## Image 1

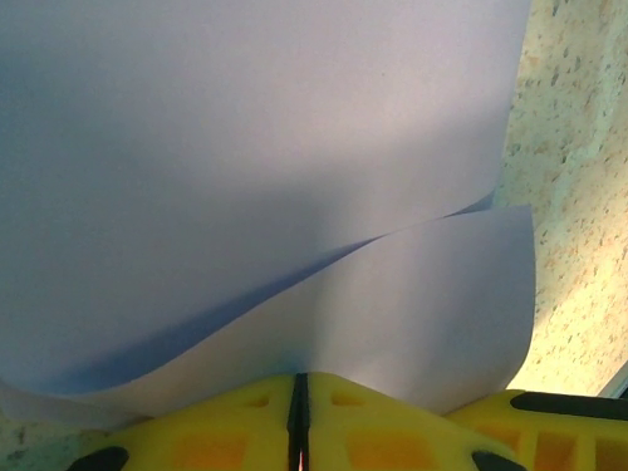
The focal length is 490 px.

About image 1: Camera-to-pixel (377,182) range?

approximately 3.4 in

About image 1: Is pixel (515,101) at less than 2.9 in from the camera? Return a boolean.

false

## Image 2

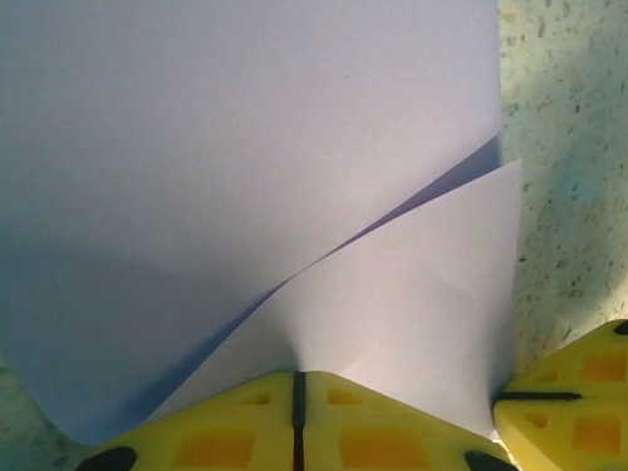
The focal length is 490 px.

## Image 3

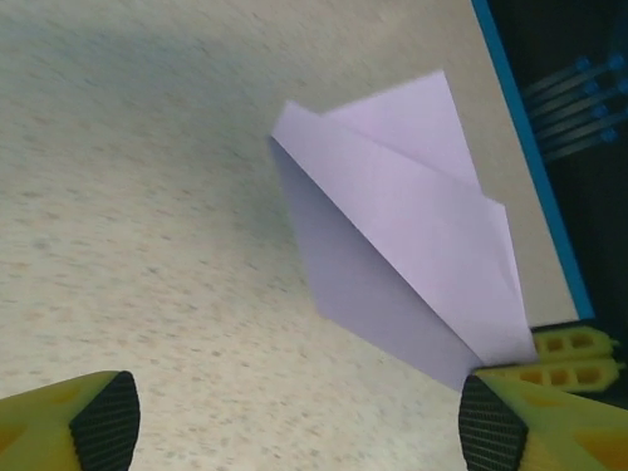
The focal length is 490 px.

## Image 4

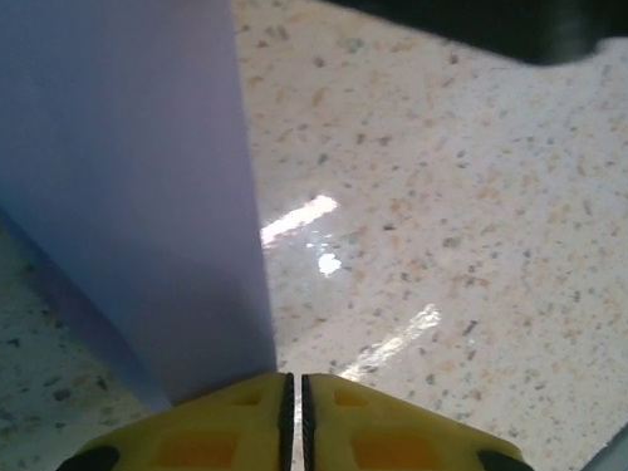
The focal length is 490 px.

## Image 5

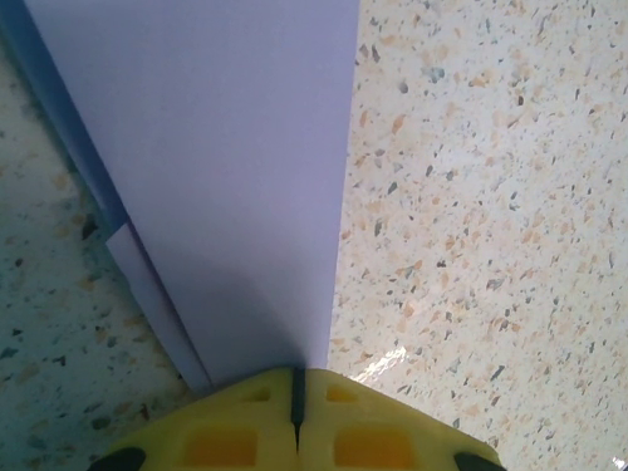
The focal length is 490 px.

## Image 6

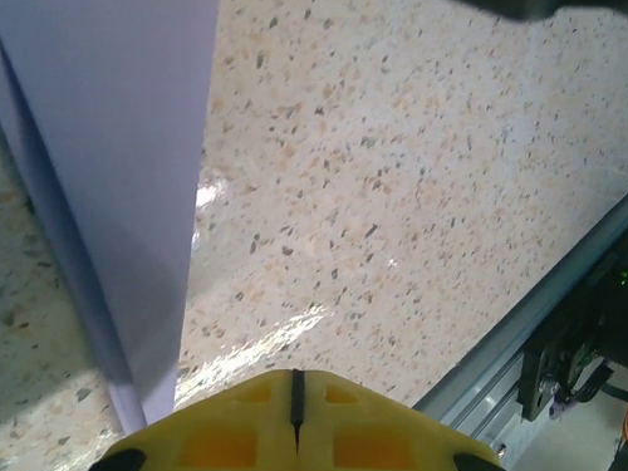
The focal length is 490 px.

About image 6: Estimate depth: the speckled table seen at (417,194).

approximately 6.4 in

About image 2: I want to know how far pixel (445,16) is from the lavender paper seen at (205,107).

approximately 2.0 in

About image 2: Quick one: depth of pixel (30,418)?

approximately 2.7 in

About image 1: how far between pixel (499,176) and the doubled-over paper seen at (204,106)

approximately 3.1 in

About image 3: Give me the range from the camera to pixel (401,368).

approximately 18.1 in

